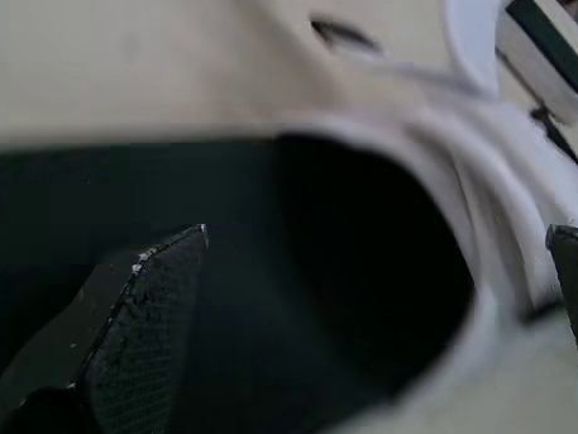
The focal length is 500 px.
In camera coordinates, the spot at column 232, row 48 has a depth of 20cm.
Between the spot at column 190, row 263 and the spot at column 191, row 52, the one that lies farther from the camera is the spot at column 191, row 52.
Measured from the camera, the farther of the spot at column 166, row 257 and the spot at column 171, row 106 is the spot at column 171, row 106.
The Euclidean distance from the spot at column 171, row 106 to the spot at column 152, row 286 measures 10cm.
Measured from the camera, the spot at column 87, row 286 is 7cm away.
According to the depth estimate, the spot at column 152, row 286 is 8cm from the camera.
